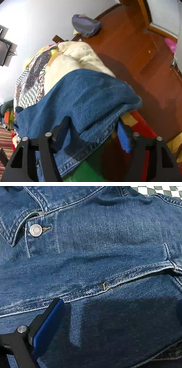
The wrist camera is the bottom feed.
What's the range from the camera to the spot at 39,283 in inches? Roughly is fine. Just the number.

6

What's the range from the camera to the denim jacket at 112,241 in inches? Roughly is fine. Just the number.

6

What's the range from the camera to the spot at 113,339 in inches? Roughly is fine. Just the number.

4

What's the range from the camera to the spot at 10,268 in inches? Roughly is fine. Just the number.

6

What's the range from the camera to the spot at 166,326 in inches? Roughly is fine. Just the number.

4

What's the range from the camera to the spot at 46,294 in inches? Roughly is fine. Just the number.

6

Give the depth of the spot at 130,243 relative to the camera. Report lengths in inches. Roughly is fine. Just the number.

6

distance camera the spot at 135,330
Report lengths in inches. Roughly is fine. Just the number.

4

